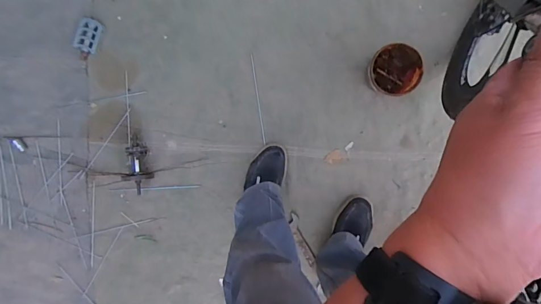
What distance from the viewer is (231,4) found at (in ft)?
3.08

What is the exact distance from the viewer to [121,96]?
976 millimetres

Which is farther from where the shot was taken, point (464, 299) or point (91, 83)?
point (91, 83)

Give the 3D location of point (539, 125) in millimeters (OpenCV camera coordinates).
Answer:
(128, -13, 172)

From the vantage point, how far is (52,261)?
104.6cm

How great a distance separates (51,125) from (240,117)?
500 millimetres

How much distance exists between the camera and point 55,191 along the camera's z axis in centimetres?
100.0

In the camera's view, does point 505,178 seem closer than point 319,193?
Yes

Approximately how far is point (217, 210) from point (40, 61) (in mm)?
603

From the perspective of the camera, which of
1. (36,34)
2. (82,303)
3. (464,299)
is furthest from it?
(82,303)

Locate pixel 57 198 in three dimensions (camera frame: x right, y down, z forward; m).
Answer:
(-0.595, 0.129, 1.007)

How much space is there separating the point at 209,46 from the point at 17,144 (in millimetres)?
563

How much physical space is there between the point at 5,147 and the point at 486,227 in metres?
1.12

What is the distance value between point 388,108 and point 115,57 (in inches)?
29.08

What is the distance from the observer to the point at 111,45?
94.0 cm

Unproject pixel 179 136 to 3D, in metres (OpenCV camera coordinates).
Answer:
(-0.251, -0.043, 1.000)

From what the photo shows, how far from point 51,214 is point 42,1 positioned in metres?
0.57

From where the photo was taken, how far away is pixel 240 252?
0.65m

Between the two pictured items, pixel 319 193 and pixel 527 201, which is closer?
pixel 527 201

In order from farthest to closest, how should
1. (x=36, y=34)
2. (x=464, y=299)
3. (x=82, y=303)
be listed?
(x=82, y=303) → (x=36, y=34) → (x=464, y=299)

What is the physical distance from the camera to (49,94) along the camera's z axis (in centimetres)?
94.1

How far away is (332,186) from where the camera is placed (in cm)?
101.1

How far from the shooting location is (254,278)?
58.0cm
